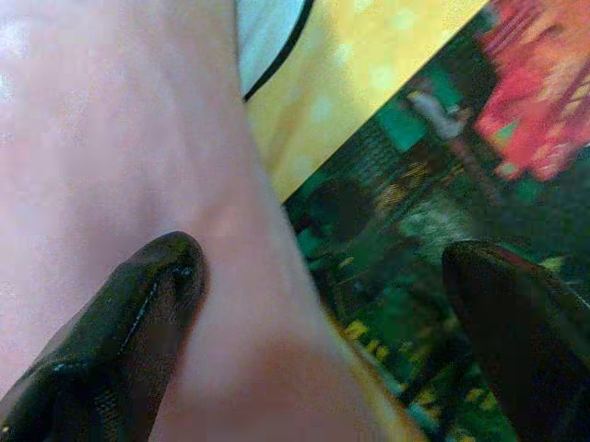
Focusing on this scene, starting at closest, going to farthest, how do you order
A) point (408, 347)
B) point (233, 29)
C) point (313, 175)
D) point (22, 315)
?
point (22, 315) < point (408, 347) < point (313, 175) < point (233, 29)

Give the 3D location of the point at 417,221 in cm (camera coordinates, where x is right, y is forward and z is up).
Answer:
(4.8, 14.8, -0.2)

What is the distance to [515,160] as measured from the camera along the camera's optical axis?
136 millimetres

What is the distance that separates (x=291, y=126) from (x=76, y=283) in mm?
128

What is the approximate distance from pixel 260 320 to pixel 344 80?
12.7 cm

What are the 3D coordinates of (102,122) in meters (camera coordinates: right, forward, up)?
(-0.054, 0.105, 0.027)

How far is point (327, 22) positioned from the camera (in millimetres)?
201

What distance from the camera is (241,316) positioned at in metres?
0.11

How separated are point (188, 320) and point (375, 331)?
78 mm

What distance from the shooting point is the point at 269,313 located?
11.5cm

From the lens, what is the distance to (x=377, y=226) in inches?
6.03

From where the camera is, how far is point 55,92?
103 mm

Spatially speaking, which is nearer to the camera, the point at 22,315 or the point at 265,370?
the point at 22,315

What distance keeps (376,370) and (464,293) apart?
0.190 feet

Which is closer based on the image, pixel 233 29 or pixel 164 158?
pixel 164 158

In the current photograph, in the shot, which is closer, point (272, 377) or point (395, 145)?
point (272, 377)

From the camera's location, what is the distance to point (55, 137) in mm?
99

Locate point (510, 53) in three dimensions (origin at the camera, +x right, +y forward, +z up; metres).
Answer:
(0.084, 0.145, 0.064)

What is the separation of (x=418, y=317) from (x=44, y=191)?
0.410 feet

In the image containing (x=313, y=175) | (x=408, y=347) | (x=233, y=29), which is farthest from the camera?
(x=233, y=29)

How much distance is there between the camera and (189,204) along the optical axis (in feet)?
0.37

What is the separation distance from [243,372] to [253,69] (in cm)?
17.0

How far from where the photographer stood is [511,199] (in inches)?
5.27
